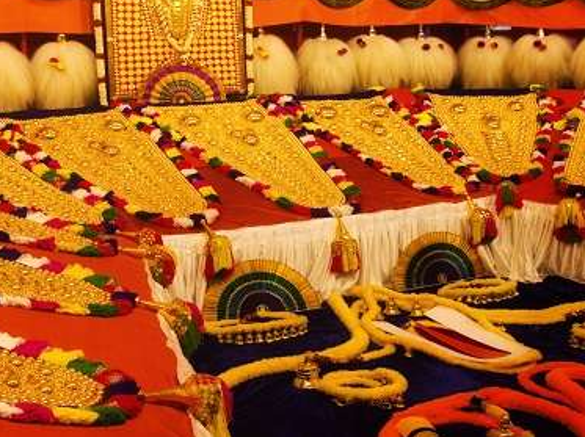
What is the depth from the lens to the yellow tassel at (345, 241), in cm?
370.5
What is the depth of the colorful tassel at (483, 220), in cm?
404.3
